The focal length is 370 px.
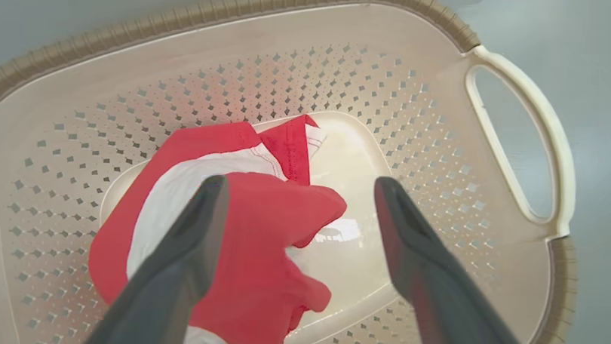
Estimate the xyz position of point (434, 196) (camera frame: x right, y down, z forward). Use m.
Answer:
(0.090, 0.017, 0.262)

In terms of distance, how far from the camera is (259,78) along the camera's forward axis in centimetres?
23.6

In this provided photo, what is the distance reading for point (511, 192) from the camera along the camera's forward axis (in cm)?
19.9

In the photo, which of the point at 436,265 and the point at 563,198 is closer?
the point at 436,265

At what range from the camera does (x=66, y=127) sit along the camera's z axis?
19.7 centimetres

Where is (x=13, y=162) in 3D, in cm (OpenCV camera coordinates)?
(-14.6, -0.4, 18.3)

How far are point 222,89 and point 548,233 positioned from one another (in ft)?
0.65

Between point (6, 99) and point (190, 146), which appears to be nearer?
point (6, 99)

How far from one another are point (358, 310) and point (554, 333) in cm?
13.7

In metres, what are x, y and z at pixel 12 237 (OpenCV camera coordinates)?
(-0.151, 0.034, 0.192)

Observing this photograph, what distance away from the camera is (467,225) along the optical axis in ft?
0.78

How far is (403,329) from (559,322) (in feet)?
0.34

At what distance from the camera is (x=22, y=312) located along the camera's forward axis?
191 mm

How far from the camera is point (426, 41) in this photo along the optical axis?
202mm

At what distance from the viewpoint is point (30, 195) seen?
201mm

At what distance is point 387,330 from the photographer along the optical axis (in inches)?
10.43

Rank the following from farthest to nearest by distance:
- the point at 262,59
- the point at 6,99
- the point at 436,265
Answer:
the point at 262,59
the point at 6,99
the point at 436,265

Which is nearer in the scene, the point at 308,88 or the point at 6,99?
the point at 6,99

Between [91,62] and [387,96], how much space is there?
0.594ft

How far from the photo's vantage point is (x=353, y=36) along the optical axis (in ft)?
0.70

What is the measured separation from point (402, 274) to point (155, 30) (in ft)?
0.52

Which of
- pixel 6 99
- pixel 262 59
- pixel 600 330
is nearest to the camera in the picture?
pixel 6 99
